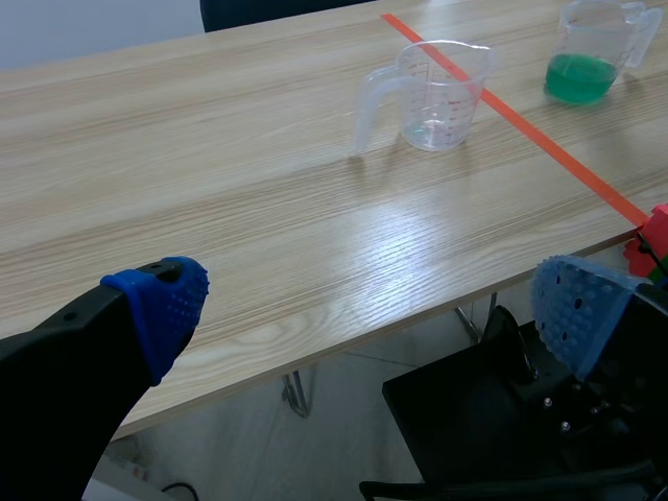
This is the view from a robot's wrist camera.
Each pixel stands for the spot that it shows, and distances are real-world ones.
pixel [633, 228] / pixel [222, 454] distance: 923 millimeters
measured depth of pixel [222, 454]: 946 millimeters
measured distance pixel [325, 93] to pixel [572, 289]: 489 millimeters
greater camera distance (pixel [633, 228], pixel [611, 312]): Pixel [633, 228]
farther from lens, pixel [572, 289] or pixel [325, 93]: Pixel [325, 93]
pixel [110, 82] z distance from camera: 560 millimeters
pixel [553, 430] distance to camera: 473 millimeters
